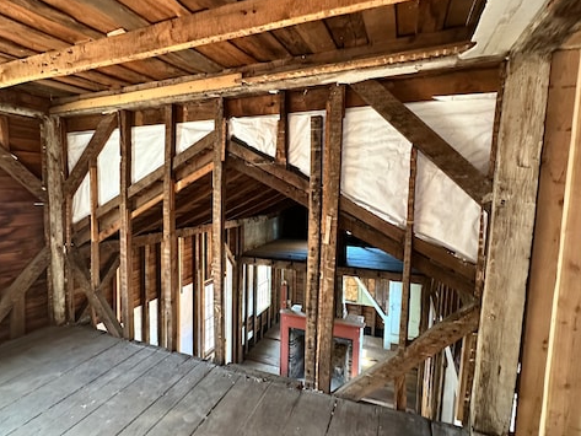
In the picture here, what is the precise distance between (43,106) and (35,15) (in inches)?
70.0

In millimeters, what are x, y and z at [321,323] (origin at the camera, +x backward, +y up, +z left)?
(-2205, -738, -200)

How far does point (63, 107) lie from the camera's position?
9.12ft

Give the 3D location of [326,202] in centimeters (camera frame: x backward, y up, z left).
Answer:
(-214, 11, -23)

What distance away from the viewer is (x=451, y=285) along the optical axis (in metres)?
2.14

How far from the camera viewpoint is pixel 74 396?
2056 mm

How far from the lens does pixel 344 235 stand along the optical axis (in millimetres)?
5930

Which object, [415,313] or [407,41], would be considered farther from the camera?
[415,313]

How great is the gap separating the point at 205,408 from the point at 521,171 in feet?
7.51

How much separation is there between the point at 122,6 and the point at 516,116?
1.95 metres

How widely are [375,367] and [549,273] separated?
3.72 feet

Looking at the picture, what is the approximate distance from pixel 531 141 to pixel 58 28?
8.09ft

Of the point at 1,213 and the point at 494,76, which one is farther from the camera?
the point at 1,213

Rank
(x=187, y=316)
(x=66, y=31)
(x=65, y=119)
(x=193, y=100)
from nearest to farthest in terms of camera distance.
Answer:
(x=66, y=31), (x=193, y=100), (x=65, y=119), (x=187, y=316)

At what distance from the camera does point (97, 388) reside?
2.15m

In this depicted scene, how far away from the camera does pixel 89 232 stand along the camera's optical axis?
3112mm

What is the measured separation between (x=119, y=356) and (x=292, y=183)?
6.96 feet

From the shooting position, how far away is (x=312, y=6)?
4.22 feet

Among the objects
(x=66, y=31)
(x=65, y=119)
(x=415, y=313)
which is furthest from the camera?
(x=415, y=313)

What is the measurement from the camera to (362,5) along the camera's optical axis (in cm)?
125

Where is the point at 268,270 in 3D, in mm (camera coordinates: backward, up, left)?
(-8902, -1512, 684)

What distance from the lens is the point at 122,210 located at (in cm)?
278

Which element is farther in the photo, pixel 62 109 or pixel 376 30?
pixel 62 109
